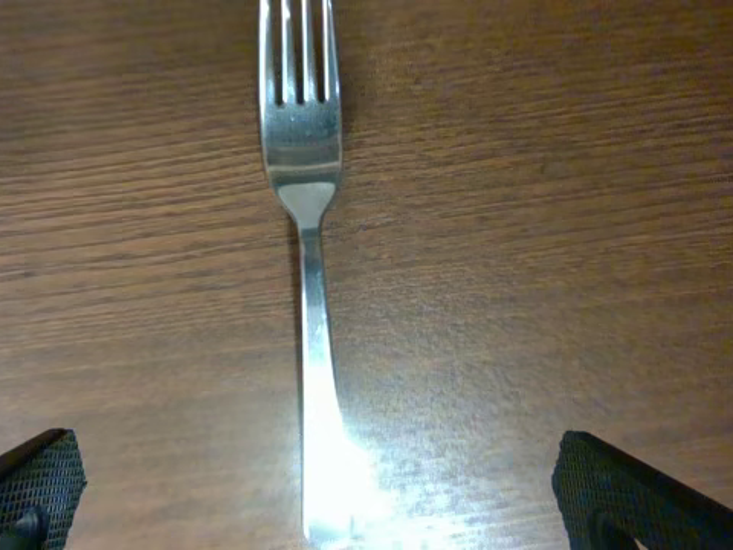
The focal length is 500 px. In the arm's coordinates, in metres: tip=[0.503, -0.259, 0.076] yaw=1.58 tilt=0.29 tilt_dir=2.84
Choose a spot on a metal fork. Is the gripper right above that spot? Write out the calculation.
Metal fork: pixel (298, 119)
Spot straight below the gripper: (293, 336)
Gap right in the picture ≈ 0.002 m
Gap up in the picture ≈ 0.073 m
Picture right, in the arm's axes = (cos(yaw), sin(yaw)) = (cos(1.58), sin(1.58)) = (-0.009, 1.000)
Picture up, in the arm's axes = (-sin(yaw), cos(yaw)) = (-1.000, -0.009)
Move = gap right * picture right + gap up * picture up = 0.002 * (-0.009, 1.000) + 0.073 * (-1.000, -0.009) = (-0.073, 0.001) m
Target = tip + move = (0.503, -0.259) + (-0.073, 0.001) = (0.430, -0.258) m
Distance to move = sqrt((-0.073)^2 + 0.001^2) = 0.073 m
Lined up (within 0.02 m)? 0.073 >= 0.02, so no
